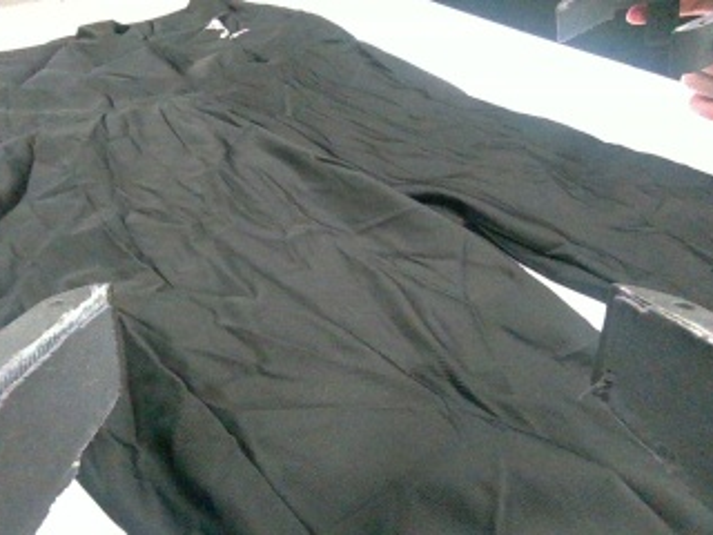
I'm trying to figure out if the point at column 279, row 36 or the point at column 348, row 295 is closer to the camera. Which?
the point at column 348, row 295

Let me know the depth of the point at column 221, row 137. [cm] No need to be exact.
about 28 cm

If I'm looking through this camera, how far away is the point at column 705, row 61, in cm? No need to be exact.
about 26 cm

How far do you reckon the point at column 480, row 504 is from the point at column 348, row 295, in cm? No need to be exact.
about 9 cm

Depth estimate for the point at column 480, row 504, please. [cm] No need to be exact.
about 15 cm

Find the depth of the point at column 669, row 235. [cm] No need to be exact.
about 29 cm

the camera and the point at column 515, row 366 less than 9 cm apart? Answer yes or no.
no

